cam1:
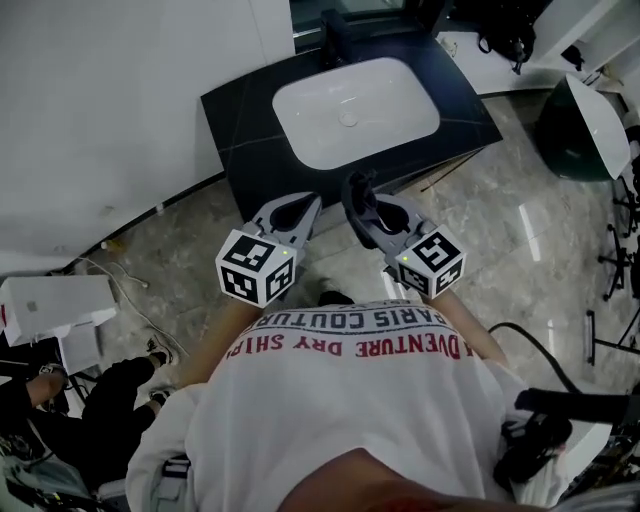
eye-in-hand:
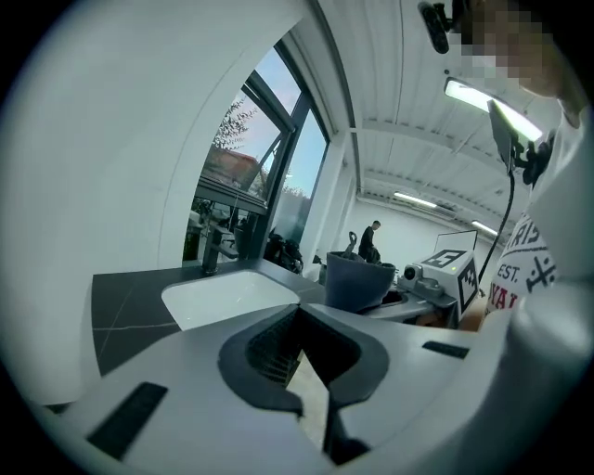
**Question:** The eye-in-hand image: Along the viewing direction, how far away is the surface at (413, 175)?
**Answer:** 2.59 m

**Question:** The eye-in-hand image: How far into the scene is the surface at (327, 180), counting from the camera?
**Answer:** 1.95 m

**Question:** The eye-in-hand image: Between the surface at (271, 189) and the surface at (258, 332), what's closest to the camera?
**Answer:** The surface at (258, 332)

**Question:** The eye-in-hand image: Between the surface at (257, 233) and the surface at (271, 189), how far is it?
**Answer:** 0.41 m

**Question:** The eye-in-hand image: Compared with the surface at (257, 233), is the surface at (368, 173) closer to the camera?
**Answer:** Nope

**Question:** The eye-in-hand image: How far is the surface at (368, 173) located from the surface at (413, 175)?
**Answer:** 1.14 m

